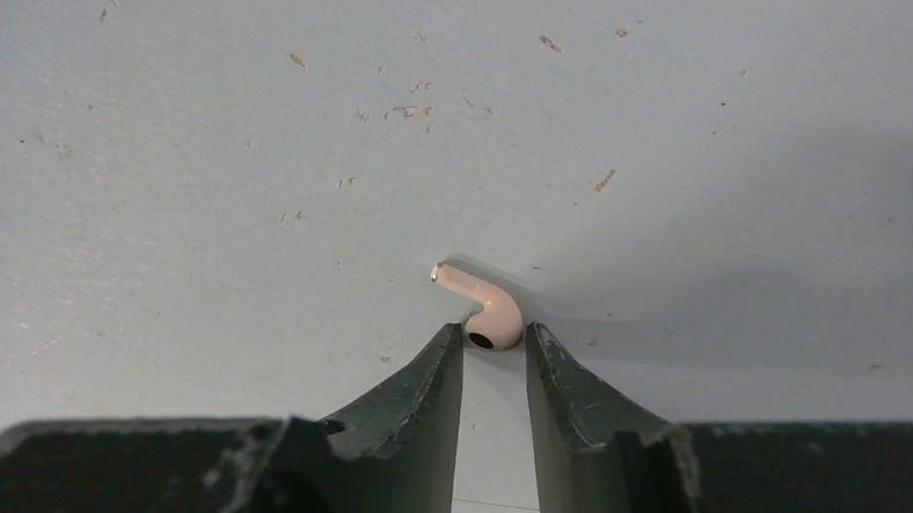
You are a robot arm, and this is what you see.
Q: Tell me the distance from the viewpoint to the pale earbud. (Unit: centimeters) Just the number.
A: 14.8
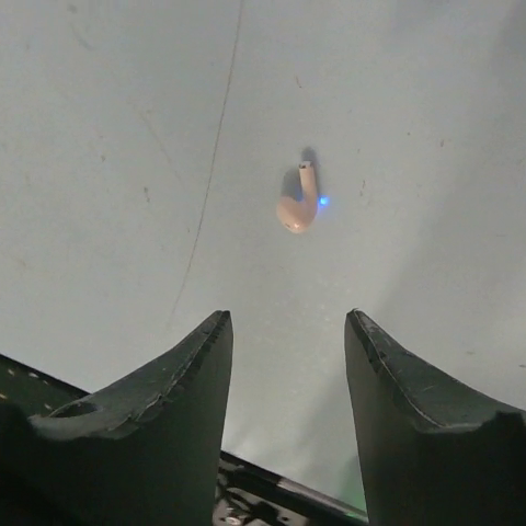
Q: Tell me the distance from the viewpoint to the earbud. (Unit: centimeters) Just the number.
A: 21.2
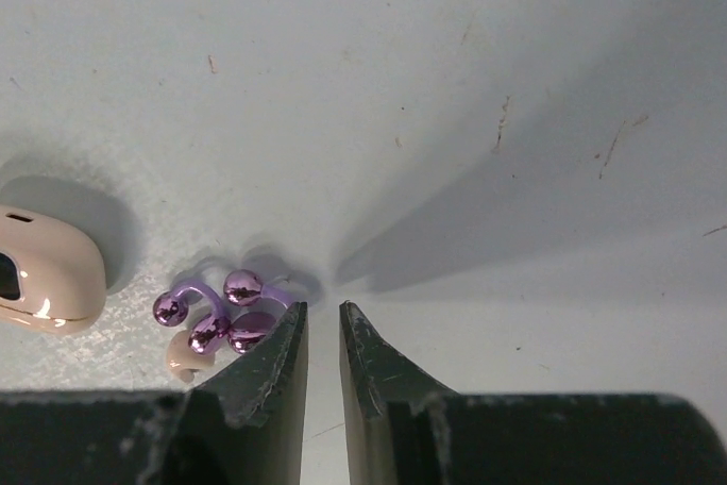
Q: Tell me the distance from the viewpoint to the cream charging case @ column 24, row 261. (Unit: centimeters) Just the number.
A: 14.7
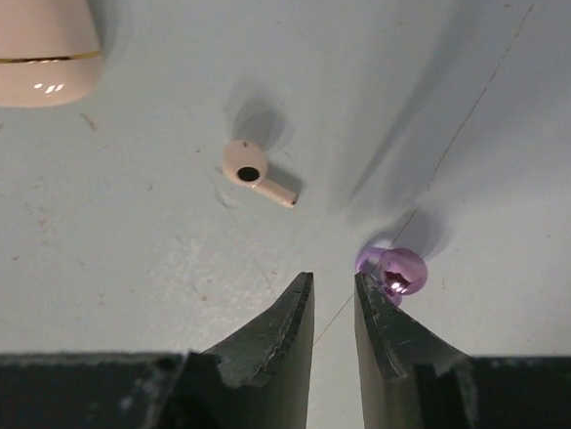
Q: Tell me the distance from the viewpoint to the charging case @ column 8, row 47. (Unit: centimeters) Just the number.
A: 11.5
